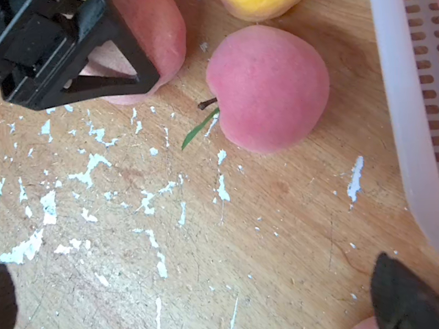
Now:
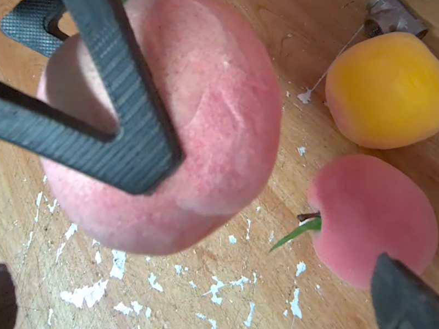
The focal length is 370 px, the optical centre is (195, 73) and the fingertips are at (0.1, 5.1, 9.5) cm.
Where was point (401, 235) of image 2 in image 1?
[289, 90]
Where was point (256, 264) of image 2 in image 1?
[180, 166]
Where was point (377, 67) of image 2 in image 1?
out of view
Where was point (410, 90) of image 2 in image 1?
out of view
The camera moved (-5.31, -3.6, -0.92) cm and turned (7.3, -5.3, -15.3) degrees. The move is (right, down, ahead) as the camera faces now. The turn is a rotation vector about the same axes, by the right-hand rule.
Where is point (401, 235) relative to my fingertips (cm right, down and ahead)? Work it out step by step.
Same point in image 1: (289, 90)
Lens distortion: small
Without the rotation = (289, 90) rotated by (-7.3, 5.3, 15.3) degrees = (313, 169)
Shift in x = 313 − 401 = -88 px
Pixels from centre = 313 − 195 = 118 px
Depth = (focal length × move right − pixels from centre × move ahead) / shift = (370 × (-5.31) − 118 × (-0.92)) / (-88) = (-1964.7 − (-108.56)) / (-88) = -1856.14 / (-88) = 21.1 cm
Right of the camera ≈ 11.8 cm
Down from the camera ≈ 8.6 cm
From the fingertips = (right, down, depth) − fingertips = (11.8, 8.6, 21.1) − (0.1, 5.1, 9.5) = (11.7, 3.5, 11.6) cm
If I closed now, would that point be between the fingertips? no
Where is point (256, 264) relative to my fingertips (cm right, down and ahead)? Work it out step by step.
Same point in image 1: (180, 166)
Lens distortion: small
Without the rotation = (180, 166) rotated by (-7.3, 5.3, 15.3) degrees = (183, 214)
Shift in x = 183 − 256 = -73 px
Pixels from centre = 183 − 195 = -12 px
Depth = (focal length × move right − pixels from centre × move ahead) / shift = (370 × (-5.31) − (-12) × (-0.92)) / (-73) = (-1964.7 − 11.04) / (-73) = -1975.74 / (-73) = 27.1 cm
Right of the camera ≈ 4.4 cm
Down from the camera ≈ 13.0 cm
From the fingertips = (right, down, depth) − fingertips = (4.4, 13.0, 27.1) − (0.1, 5.1, 9.5) = (4.3, 7.9, 17.6) cm
If I closed now, would that point be between the fingertips? no
